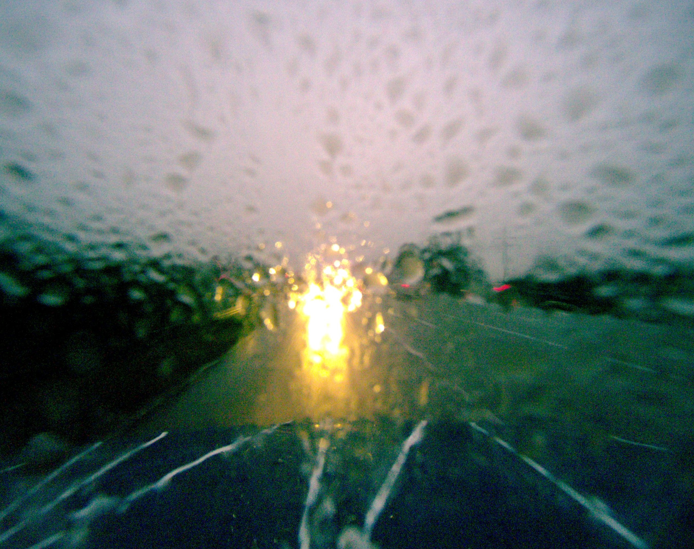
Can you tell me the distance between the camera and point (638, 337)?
7683mm

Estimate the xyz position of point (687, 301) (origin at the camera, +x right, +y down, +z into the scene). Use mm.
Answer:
(24435, 1992, 21610)

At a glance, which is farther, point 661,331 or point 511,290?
point 511,290

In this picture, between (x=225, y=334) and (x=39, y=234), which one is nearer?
(x=225, y=334)

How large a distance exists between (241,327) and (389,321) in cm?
561

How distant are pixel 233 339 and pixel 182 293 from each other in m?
6.86

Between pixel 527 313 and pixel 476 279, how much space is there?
27.3 m

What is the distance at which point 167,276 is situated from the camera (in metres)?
11.8

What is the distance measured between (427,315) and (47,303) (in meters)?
13.0

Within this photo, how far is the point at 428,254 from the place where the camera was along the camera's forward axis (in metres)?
63.3

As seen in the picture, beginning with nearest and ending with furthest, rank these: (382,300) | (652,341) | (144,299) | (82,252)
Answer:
1. (652,341)
2. (82,252)
3. (144,299)
4. (382,300)

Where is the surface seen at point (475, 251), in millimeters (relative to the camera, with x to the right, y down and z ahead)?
(28689, -5264, 65253)

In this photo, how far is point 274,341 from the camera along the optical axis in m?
7.67

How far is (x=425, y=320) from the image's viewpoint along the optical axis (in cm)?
1133

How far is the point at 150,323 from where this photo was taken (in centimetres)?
932

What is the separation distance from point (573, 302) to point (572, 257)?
32.9 meters

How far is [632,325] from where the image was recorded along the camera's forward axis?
9496mm

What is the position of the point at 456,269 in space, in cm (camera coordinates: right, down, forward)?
(2357, -115, 6244)

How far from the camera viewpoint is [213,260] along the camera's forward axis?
19.4m

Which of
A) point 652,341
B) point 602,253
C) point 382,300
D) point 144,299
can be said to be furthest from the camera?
point 382,300

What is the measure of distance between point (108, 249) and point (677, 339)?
18291mm

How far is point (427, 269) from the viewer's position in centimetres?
4884

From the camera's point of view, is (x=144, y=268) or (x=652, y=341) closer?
(x=652, y=341)
